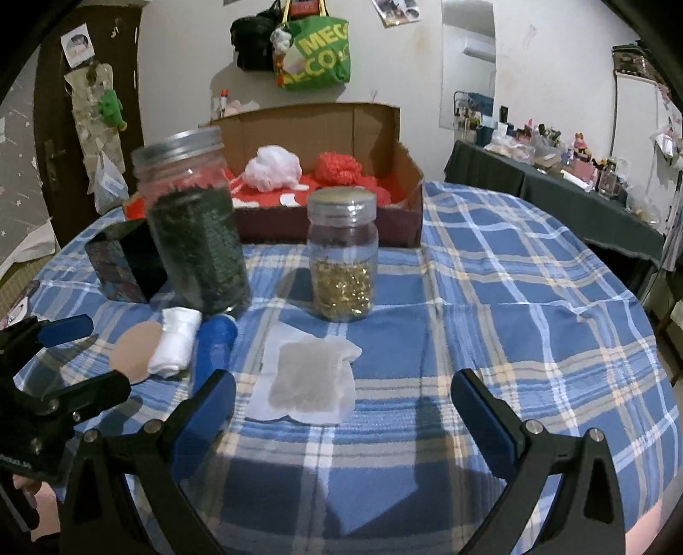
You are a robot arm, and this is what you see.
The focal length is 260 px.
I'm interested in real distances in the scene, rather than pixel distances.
(1) Next, the distance between the spot at pixel (324, 334) and the spot at pixel (346, 268). Tell me briefly.
Solution: About 43 millimetres, straight-line.
(2) How far away does the spot at pixel (171, 158) sit from the point where this was shot? Tell me briefly.
Solution: The camera is 95 millimetres from the spot at pixel (171, 158).
(3) Which is the more faraway one, the spot at pixel (418, 186) or the spot at pixel (425, 205)? Tell me briefly.
Solution: The spot at pixel (425, 205) is the more distant one.
